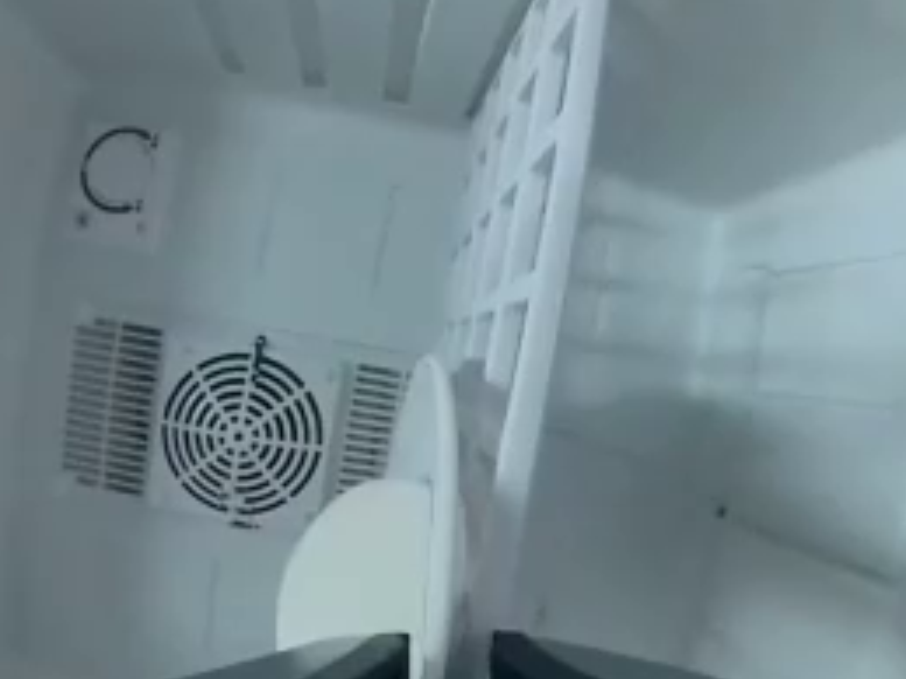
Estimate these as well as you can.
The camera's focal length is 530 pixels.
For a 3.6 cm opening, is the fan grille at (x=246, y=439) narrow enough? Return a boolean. false
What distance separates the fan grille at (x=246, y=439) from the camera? ~24.9 cm
